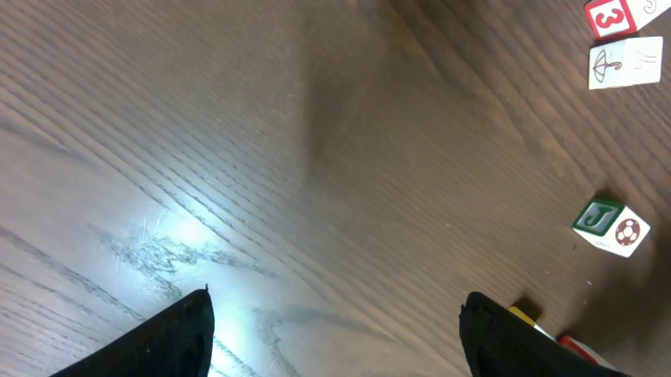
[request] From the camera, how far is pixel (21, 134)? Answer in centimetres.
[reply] Around 20.4 cm.
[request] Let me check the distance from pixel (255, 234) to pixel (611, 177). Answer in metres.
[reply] Around 0.288 m.
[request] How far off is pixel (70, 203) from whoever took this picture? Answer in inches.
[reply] Around 8.5 in.
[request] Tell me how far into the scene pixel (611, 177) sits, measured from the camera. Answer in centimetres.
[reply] Around 27.7 cm.
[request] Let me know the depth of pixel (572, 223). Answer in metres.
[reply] Around 0.278 m.
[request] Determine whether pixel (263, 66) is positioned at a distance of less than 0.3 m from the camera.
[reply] Yes.
